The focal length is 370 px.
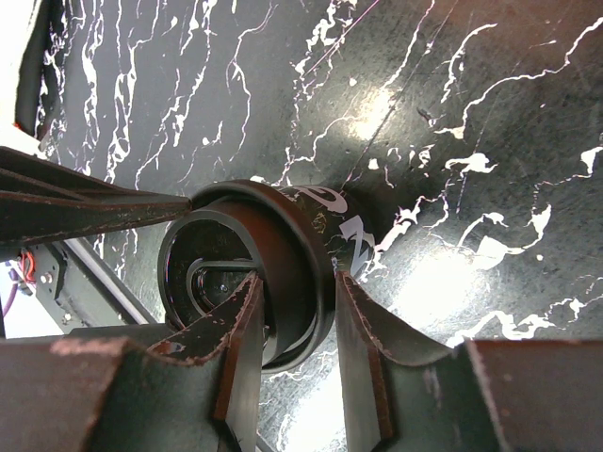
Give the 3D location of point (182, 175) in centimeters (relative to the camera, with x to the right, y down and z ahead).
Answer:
(-10.2, -4.5, 30.5)

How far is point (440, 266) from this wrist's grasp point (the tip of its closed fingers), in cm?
10.0

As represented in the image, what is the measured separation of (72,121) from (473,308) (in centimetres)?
40.3

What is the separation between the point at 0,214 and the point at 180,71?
8.39 inches

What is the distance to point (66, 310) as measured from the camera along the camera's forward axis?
46.4 cm

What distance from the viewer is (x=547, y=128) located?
0.557ft

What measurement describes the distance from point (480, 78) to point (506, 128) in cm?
2.8

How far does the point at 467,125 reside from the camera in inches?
7.37

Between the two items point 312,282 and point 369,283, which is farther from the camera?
point 369,283

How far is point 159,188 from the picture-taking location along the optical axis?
1.063 feet

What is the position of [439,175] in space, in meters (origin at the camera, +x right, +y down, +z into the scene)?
(0.073, -0.029, 0.200)

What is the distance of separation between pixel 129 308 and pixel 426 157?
1.130 feet

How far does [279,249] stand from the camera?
137 millimetres

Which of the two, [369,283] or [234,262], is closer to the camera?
[234,262]

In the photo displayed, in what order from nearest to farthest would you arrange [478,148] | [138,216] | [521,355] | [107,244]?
[521,355], [138,216], [478,148], [107,244]

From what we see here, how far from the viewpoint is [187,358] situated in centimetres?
6.6

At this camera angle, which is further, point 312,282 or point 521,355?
point 312,282

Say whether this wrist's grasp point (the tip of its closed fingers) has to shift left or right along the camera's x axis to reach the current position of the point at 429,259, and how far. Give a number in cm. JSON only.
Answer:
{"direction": "right", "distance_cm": 7.3}

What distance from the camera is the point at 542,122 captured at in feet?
0.559

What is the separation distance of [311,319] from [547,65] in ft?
0.508

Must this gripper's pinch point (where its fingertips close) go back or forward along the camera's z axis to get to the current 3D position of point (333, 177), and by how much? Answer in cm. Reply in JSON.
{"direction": "forward", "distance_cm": 8.4}

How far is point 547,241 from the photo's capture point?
180 millimetres

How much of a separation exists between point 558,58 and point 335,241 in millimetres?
129

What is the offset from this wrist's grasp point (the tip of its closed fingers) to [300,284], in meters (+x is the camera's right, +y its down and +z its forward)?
(0.000, 0.001, -0.010)

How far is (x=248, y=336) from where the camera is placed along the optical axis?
0.090m

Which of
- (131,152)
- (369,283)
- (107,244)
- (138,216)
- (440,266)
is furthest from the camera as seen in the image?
(107,244)

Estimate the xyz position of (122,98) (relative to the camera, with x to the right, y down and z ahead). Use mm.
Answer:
(-162, -117, 324)
